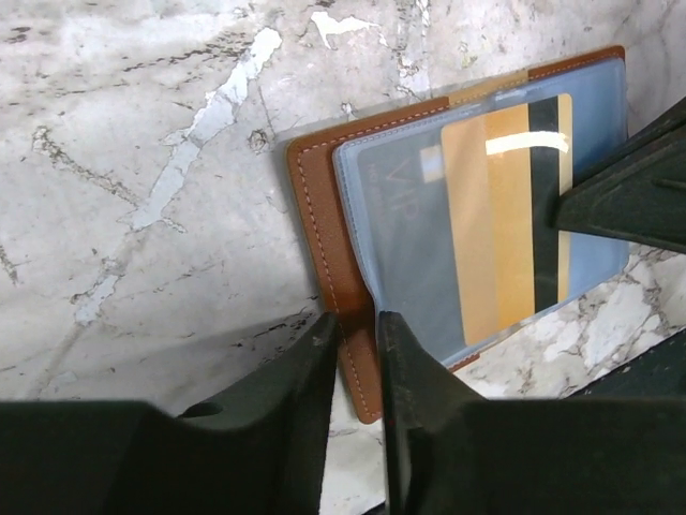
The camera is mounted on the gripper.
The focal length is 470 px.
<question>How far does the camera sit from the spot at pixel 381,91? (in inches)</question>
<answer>5.7 inches</answer>
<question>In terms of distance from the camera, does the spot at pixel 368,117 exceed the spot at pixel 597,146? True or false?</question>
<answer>False</answer>
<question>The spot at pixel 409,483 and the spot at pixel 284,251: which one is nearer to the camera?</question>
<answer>The spot at pixel 409,483</answer>
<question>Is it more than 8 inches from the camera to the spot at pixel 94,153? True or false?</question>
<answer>False</answer>
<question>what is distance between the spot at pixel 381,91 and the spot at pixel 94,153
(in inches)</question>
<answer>3.2 inches</answer>
